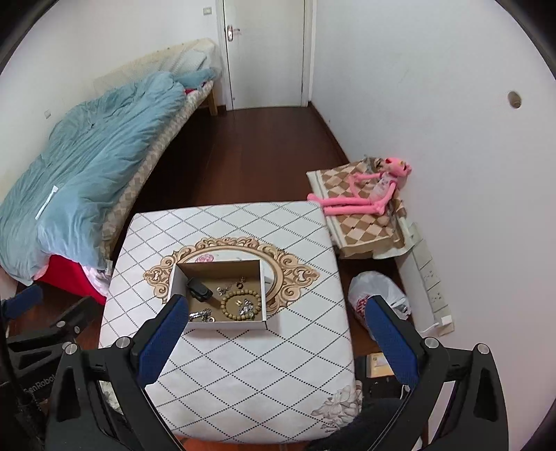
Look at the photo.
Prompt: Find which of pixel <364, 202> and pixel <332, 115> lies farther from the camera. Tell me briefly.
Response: Probably pixel <332, 115>.

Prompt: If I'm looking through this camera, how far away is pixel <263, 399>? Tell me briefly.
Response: Close to 30.2 cm.

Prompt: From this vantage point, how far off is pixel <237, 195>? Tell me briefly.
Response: Maybe 124.9 cm.

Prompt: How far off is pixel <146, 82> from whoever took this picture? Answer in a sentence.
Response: It's about 122.0 cm away.

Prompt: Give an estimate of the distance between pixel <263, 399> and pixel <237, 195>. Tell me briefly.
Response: About 110.7 cm.

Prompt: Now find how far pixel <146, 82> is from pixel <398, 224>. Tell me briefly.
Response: Roughly 210.5 cm in a straight line.

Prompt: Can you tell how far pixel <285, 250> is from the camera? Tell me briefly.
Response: Roughly 49.3 cm from the viewpoint.

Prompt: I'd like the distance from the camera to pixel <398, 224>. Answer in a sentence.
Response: The camera is 77.9 cm from pixel <398, 224>.

